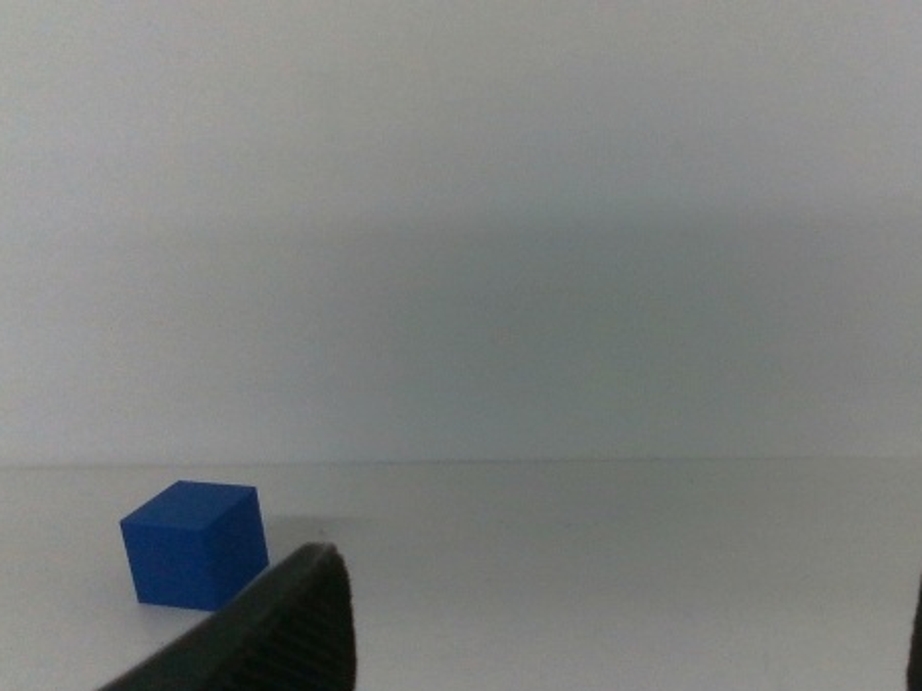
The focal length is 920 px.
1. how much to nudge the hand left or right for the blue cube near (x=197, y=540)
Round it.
21 centimeters left to line up with the blue cube near (x=197, y=540).
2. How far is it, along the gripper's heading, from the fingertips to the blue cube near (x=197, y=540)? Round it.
Around 32 centimeters to go.
